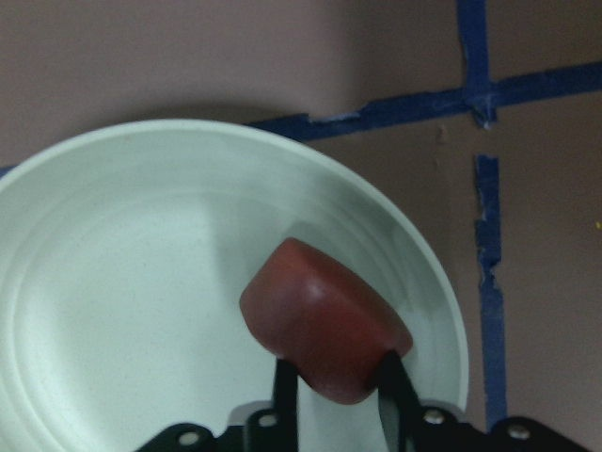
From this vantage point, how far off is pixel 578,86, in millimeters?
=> 158
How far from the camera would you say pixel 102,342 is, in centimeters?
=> 17.9
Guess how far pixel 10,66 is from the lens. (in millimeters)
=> 151
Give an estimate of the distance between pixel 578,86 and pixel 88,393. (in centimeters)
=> 22.8
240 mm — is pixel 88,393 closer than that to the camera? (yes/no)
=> yes
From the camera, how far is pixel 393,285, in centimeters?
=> 16.7
